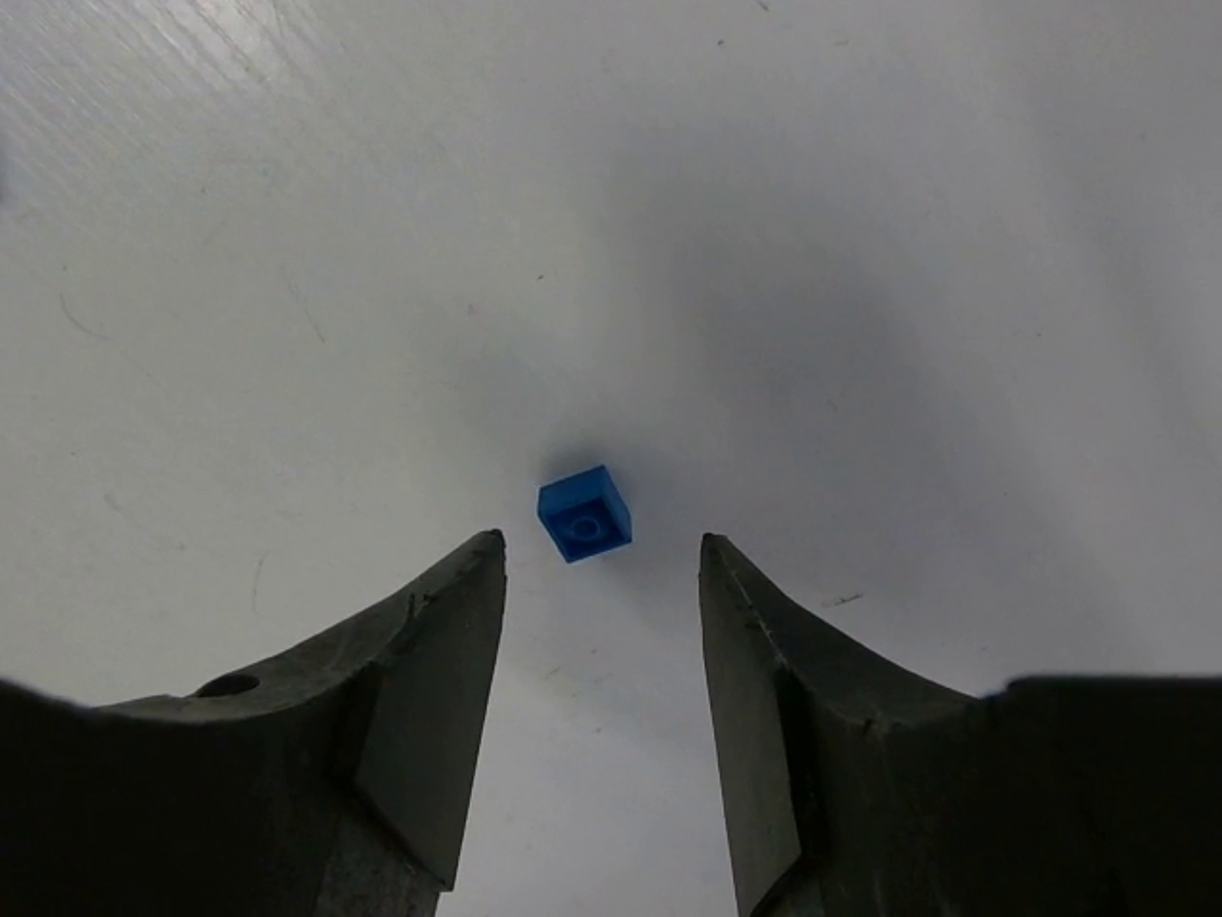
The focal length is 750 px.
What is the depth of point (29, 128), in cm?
12.3
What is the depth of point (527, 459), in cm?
16.3
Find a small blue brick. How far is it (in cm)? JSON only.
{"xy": [583, 511], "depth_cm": 16.2}
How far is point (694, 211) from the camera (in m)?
0.13
